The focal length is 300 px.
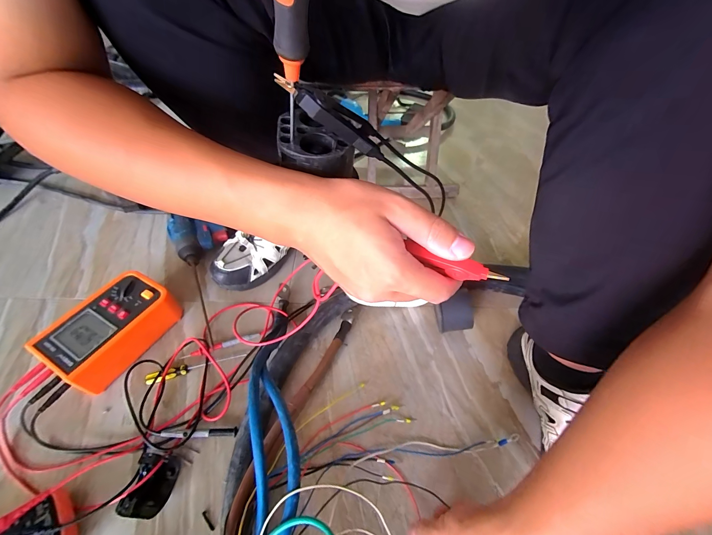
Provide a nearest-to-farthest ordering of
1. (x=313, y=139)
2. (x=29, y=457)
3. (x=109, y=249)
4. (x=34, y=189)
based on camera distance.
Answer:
(x=313, y=139) < (x=29, y=457) < (x=109, y=249) < (x=34, y=189)

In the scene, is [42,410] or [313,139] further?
[42,410]

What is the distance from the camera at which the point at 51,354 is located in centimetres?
40.1

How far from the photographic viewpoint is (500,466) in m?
0.380

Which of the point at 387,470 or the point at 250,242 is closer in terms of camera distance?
the point at 387,470

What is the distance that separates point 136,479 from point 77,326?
0.755ft

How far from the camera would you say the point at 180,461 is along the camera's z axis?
1.220ft

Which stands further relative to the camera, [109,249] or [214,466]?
[109,249]

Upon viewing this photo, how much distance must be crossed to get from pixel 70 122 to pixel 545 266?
1.256 ft

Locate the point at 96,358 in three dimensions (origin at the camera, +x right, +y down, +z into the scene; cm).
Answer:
(-34.9, 12.2, 40.5)

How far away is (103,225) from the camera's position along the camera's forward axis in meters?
0.646

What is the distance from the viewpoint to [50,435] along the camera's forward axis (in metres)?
0.387

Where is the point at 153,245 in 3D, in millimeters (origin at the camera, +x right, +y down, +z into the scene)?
(-414, -44, 615)

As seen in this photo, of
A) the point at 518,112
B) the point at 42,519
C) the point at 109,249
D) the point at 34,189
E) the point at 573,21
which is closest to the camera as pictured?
the point at 573,21

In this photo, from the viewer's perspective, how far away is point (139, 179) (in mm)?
214

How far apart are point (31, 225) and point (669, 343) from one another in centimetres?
102.2

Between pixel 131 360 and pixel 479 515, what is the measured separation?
0.488m

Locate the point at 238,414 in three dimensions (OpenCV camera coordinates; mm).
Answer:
(-164, 204, 418)

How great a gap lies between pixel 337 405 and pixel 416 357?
0.460 feet

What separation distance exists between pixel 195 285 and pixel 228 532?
1.241ft

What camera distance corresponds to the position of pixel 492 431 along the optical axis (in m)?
0.404

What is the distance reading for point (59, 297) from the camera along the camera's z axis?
20.94 inches

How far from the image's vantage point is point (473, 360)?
469 mm
